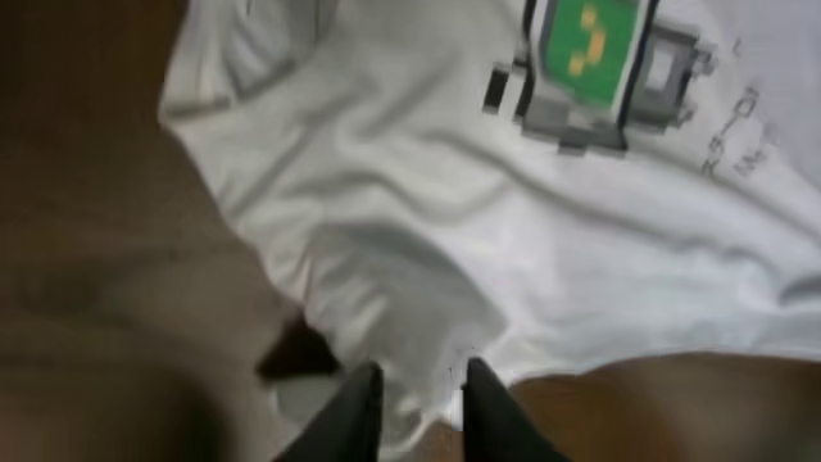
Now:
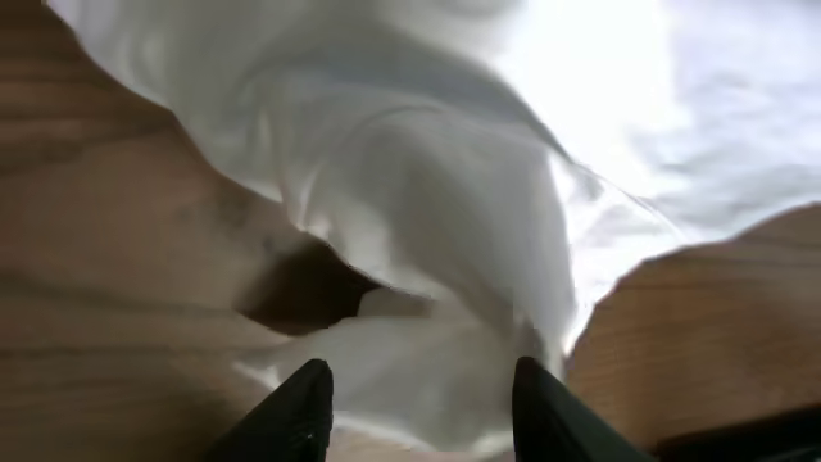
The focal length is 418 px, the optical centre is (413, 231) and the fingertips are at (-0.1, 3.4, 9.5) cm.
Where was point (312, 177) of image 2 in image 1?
[328, 298]
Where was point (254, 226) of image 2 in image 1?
[280, 313]
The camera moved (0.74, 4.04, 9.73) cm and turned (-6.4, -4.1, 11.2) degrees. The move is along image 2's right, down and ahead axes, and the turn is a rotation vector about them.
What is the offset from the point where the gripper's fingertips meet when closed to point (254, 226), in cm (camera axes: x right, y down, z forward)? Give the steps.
In image 1: (280, 313)
Lens distortion: small
With the camera's turn undone = (280, 313) rotated by (6.4, 4.1, -11.2) degrees = (327, 285)
Parallax in x = 327 − 254 = 73 px
Pixels from centre = 327 − 413 = -86 px
Depth = (focal length × move right − pixels from centre × move ahead) ÷ parallax = (418 × 0.74 − (-86) × 9.73) ÷ 73 = (309.32 − (-836.78)) ÷ 73 = 1146.1 ÷ 73 = 15.7 cm
Right of the camera = (x − centre x) × depth ÷ focal length = (254 − 413) × 15.7 ÷ 418 = -6.0 cm
Down from the camera = (y − centre y) × depth ÷ focal length = (226 − 231) × 15.7 ÷ 418 = -0.2 cm
From the fingertips = (right, down, depth) − fingertips = (-6.0, -0.2, 15.7) − (-0.1, 3.4, 9.5) = (-5.9, -3.6, 6.2) cm
If I closed now, would that point be between the fingertips? no
